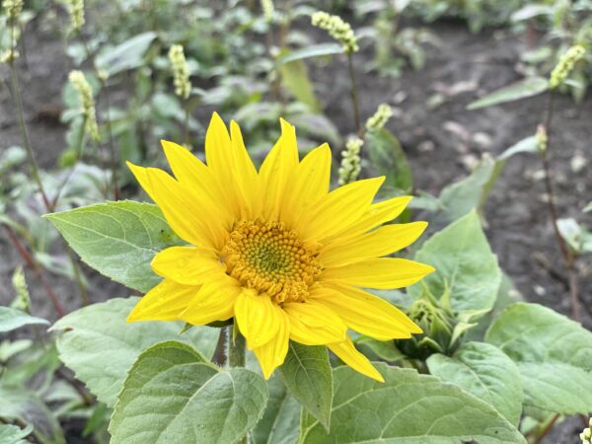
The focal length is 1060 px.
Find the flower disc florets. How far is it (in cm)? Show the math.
Location: (270, 260)
Opposite edges: (230, 238), (312, 283)
Span in the image = sqrt((312 - 230)^2 + (283 - 238)^2) = 94 px
Real span: about 4.1 cm
Depth = focal length * real span / span in the image = 1060 * 4.1 / 94 = 46.2 cm
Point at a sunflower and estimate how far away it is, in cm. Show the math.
Location: (278, 250)
Opposite edges: (130, 167), (420, 330)
Span in the image = sqrt((420 - 130)^2 + (330 - 167)^2) = 333 px
Real span: about 14.3 cm
Depth = focal length * real span / span in the image = 1060 * 14.3 / 333 = 45.5 cm
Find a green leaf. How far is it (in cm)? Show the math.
Location: (116, 342)
Opposite edges: (59, 350), (217, 331)
Span in the image = sqrt((217 - 59)^2 + (350 - 331)^2) = 159 px
Real span: about 7.8 cm
Depth = focal length * real span / span in the image = 1060 * 7.8 / 159 = 52.0 cm
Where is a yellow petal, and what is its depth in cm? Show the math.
Location: (378, 273)
Opposite edges: (321, 275), (434, 269)
Span in the image = sqrt((434 - 321)^2 + (275 - 269)^2) = 113 px
Real span: about 4.9 cm
Depth = focal length * real span / span in the image = 1060 * 4.9 / 113 = 46.0 cm
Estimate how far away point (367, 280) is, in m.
0.458
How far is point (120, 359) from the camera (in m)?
0.515
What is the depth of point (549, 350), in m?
0.528
